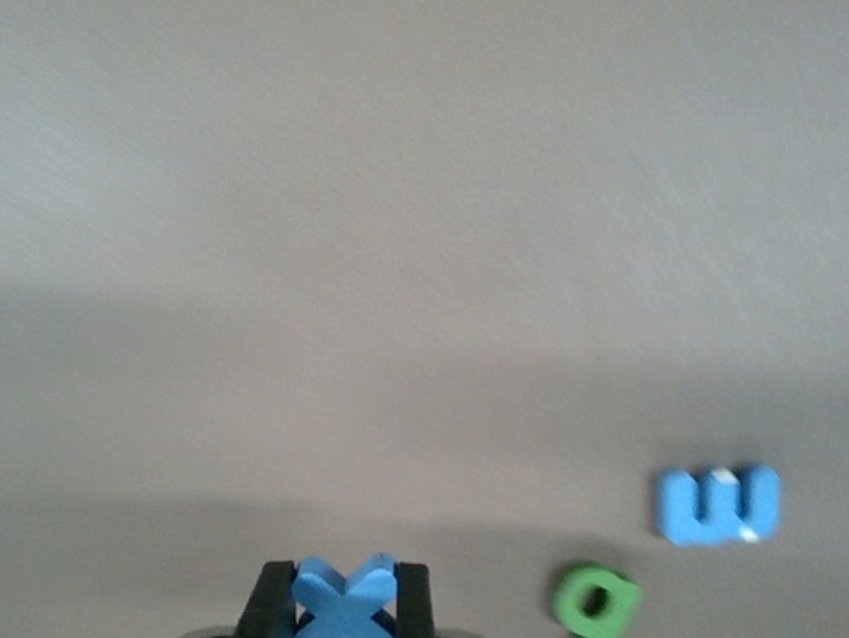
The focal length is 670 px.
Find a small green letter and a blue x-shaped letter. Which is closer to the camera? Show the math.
Small green letter: at (595, 599), depth ≈ 22.4 cm
Blue x-shaped letter: at (342, 607), depth ≈ 14.8 cm
Compare the depths: 14.8 < 22.4
Closer to the camera: blue x-shaped letter
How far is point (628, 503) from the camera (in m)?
0.22
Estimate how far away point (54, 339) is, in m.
0.21
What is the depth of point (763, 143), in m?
0.20
